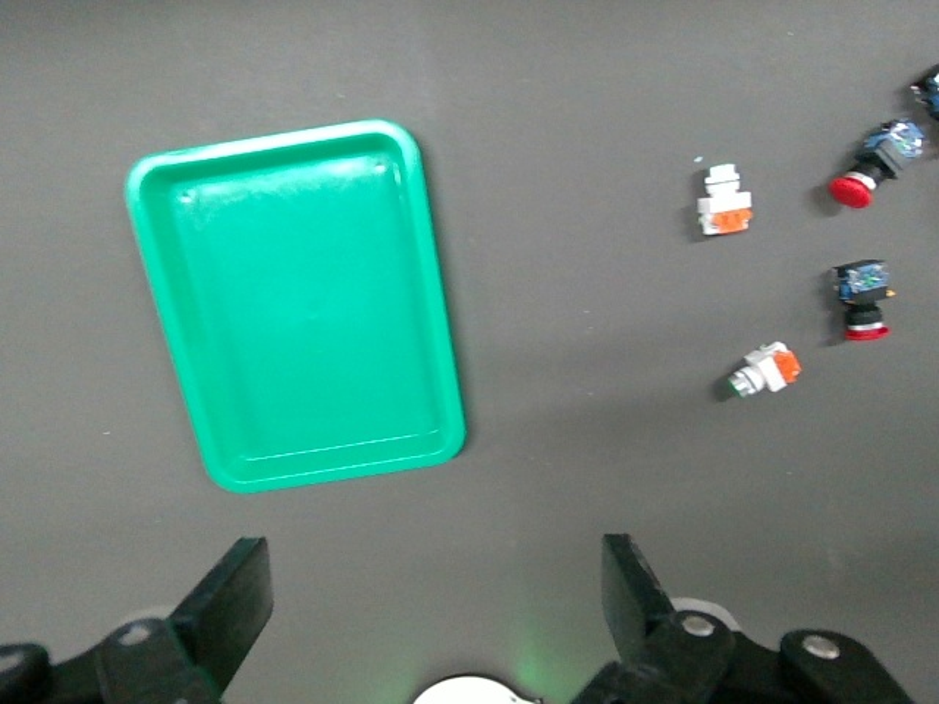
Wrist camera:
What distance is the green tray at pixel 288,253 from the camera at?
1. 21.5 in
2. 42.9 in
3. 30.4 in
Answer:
1.
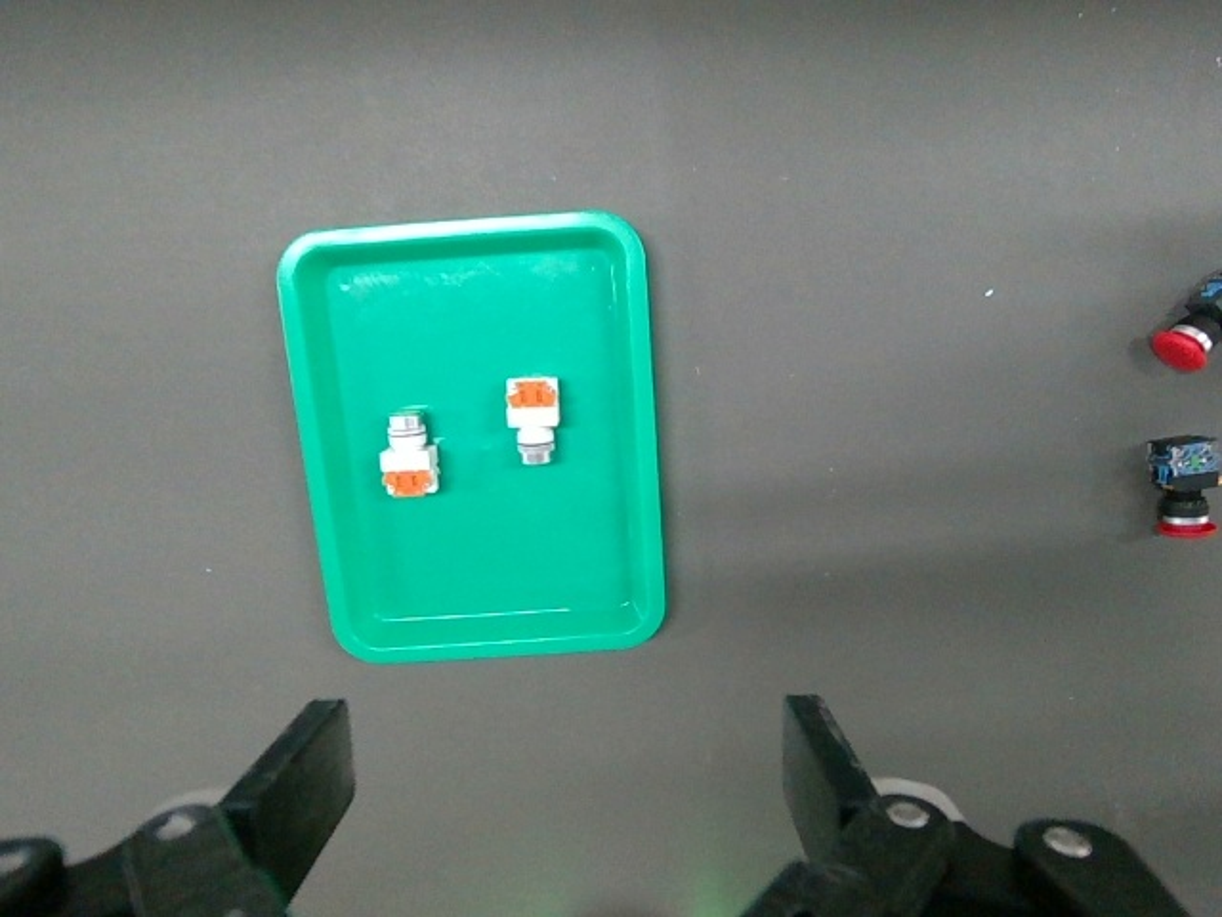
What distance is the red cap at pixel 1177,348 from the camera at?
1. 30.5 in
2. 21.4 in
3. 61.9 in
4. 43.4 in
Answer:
2.
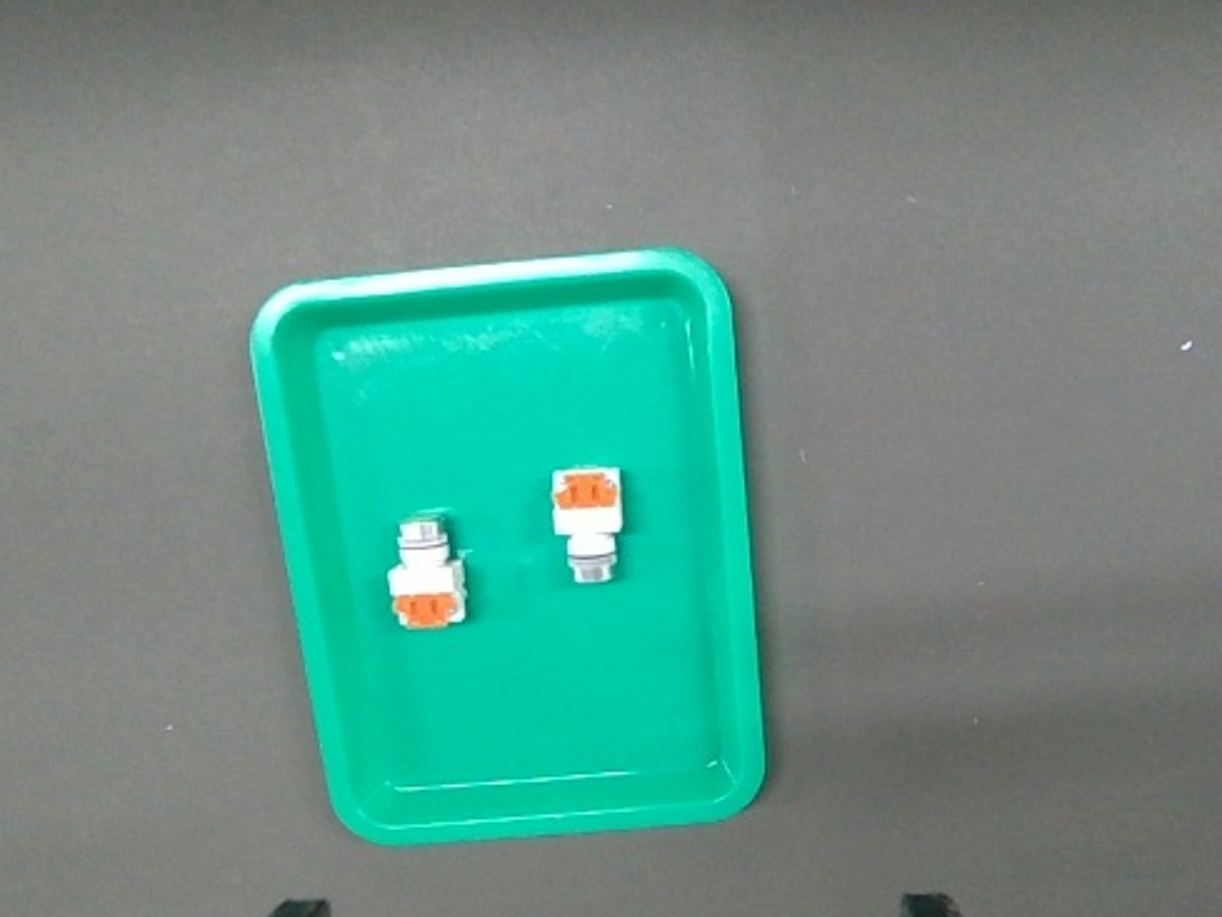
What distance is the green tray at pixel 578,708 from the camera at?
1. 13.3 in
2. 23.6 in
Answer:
2.
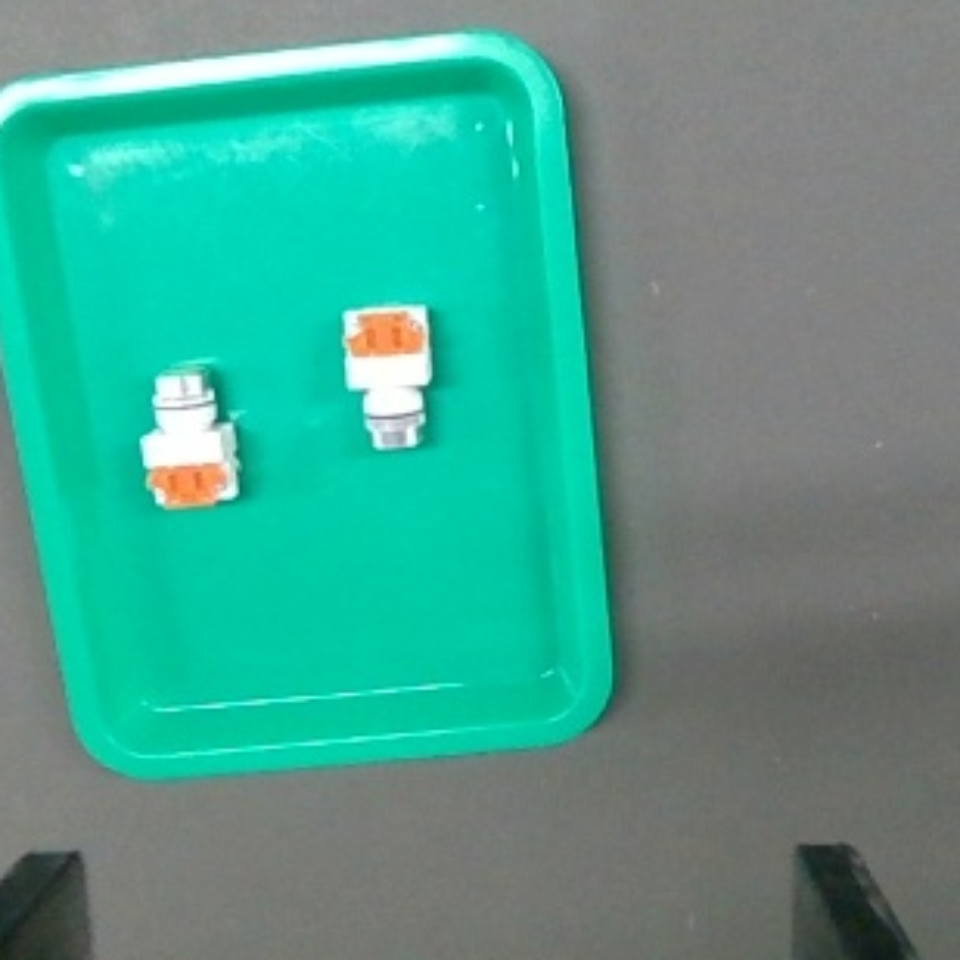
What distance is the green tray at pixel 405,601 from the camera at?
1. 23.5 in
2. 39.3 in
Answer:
1.
